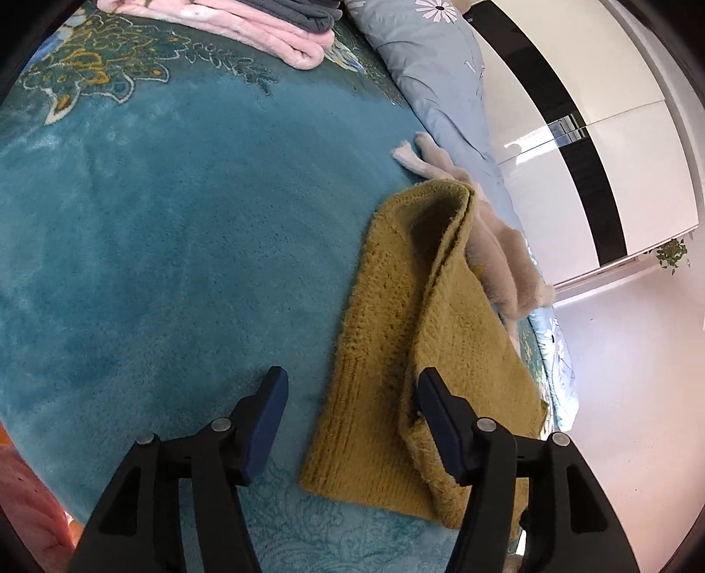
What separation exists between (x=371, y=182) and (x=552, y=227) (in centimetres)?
192.5

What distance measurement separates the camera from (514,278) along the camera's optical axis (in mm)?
348

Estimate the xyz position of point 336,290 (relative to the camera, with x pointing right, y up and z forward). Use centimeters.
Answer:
(-0.9, 0.8, 16.4)

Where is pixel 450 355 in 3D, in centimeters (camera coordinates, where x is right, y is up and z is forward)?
(7.9, -4.2, 20.4)

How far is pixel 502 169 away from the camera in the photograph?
1448 millimetres

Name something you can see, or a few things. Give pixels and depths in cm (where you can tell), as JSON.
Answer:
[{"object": "light blue flowered duvet", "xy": [440, 88], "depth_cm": 52.1}, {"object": "sweater", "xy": [396, 352], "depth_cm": 16.5}, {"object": "beige fleecy garment", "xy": [506, 246]}, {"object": "teal plush blanket", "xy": [176, 243], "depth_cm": 9.8}, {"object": "pink folded garment", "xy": [273, 39]}]

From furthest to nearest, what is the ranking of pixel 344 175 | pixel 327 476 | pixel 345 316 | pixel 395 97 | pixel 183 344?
pixel 395 97 > pixel 344 175 > pixel 345 316 > pixel 327 476 > pixel 183 344

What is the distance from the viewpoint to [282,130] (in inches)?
6.76

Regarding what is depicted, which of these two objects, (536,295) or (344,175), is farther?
(536,295)

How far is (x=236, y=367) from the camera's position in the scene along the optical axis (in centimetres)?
10.6

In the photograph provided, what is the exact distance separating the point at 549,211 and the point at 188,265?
2068 millimetres

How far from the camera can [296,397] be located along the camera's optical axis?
123 millimetres

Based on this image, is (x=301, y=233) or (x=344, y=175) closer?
(x=301, y=233)

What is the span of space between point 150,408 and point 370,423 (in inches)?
4.28

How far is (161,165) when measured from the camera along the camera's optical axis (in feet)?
0.319

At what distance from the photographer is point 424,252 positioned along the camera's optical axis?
23.1 centimetres

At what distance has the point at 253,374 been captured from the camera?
111mm
